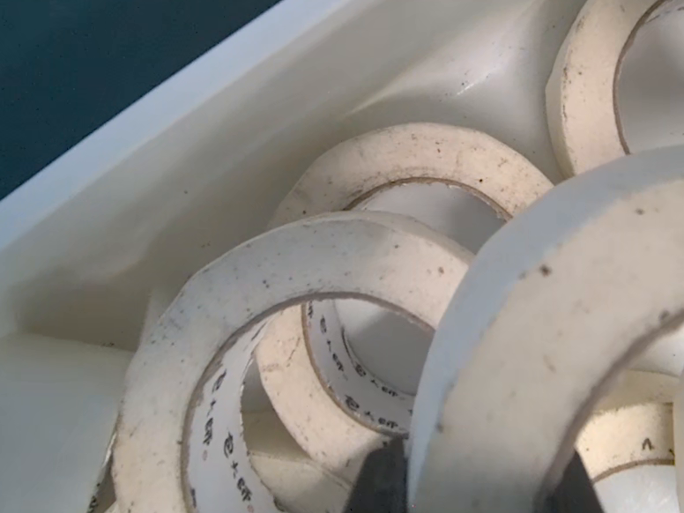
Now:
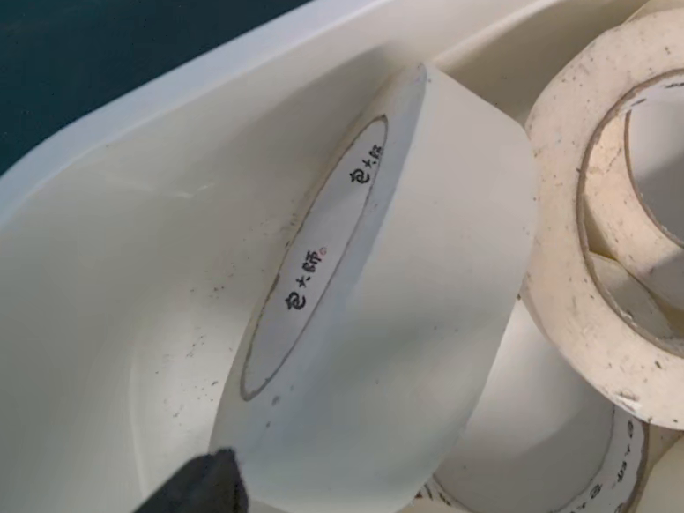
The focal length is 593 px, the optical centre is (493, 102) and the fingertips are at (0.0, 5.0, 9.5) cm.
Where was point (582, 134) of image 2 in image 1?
[179, 398]
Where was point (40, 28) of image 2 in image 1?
out of view
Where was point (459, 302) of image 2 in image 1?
out of view
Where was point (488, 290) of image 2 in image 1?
out of view
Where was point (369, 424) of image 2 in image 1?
out of view
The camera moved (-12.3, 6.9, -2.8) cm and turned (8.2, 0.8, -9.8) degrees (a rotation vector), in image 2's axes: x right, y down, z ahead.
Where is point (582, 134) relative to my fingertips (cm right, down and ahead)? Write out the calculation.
In image 1: (179, 398)
Lens distortion: small
Corrected for the turn = (179, 398) rotated by (-8.2, -0.8, 9.8) degrees = (85, 449)
Shift in x = 85 − 582 = -497 px
Pixels from centre = 85 − 493 = -408 px
Depth = (focal length × move right − pixels from centre × move ahead) ÷ shift = (593 × (-12.3) − (-408) × (-2.8)) ÷ (-497) = (-7293.9 − 1142.4) ÷ (-497) = -8436.3 ÷ (-497) = 17.0 cm
Right of the camera = (x − centre x) × depth ÷ focal length = (582 − 493) × 17.0 ÷ 593 = 2.6 cm
Down from the camera = (y − centre y) × depth ÷ focal length = (134 − 102) × 17.0 ÷ 593 = 0.9 cm
From the fingertips = (right, down, depth) − fingertips = (2.6, 0.9, 17.0) − (0.0, 5.0, 9.5) = (2.6, -4.1, 7.5) cm
Is that point where the fingertips would close? no
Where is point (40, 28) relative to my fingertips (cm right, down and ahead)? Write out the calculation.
In image 1: out of view, so can't triangulate
Estimated depth ≈ 24.3 cm
Right of the camera = (x − centre x) × depth ÷ focal length = (40 − 493) × 24.3 ÷ 593 = -18.6 cm
Down from the camera = (y − centre y) × depth ÷ focal length = (28 − 102) × 24.3 ÷ 593 = -3.0 cm
From the fingertips = (right, down, depth) − fingertips = (-18.6, -3.0, 24.3) − (0.0, 5.0, 9.5) = (-18.6, -8.0, 14.8) cm
Is that point where the fingertips would close? no
